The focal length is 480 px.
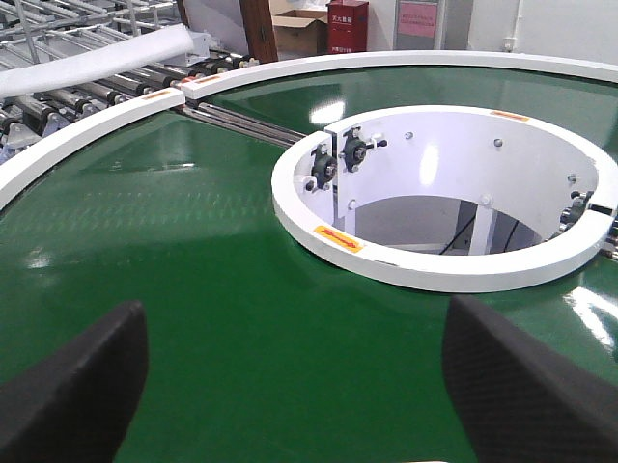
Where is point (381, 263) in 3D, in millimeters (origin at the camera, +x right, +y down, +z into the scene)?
(113, 69, 636)

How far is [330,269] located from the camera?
68.4cm

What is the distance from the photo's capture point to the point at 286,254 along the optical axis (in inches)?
28.43

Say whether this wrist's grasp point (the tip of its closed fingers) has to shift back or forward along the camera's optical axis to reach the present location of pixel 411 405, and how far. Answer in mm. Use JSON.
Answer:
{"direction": "forward", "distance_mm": 376}

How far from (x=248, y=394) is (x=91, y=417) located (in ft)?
1.499

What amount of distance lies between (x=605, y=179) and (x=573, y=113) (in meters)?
0.441

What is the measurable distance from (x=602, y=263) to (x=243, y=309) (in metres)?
0.500

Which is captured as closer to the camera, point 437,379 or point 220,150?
point 437,379

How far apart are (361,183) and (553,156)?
0.404m

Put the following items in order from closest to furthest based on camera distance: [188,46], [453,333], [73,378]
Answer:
[73,378] < [453,333] < [188,46]

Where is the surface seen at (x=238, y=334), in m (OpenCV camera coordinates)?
(-0.072, 0.152, 0.591)

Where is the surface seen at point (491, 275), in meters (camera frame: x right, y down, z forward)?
(0.247, 0.081, 0.610)

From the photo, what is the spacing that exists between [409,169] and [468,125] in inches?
6.45

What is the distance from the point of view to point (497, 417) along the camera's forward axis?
9.5 centimetres

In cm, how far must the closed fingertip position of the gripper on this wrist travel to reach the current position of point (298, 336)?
47.9

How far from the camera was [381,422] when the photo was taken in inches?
18.96

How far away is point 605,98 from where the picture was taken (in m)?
1.226

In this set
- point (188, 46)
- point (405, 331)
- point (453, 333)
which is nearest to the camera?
point (453, 333)

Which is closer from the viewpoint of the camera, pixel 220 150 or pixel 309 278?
pixel 309 278

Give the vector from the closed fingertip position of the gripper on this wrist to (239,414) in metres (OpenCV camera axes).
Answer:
(-0.060, 0.180, 0.376)

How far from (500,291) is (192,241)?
18.04 inches

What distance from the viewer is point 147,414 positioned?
0.503 m

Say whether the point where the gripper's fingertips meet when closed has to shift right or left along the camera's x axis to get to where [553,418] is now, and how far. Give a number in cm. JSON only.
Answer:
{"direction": "right", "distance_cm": 4.0}

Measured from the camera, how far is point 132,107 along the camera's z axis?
1214 millimetres

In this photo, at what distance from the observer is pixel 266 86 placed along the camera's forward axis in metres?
1.441

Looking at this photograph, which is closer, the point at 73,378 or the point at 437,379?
the point at 73,378

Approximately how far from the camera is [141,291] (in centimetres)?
66.7
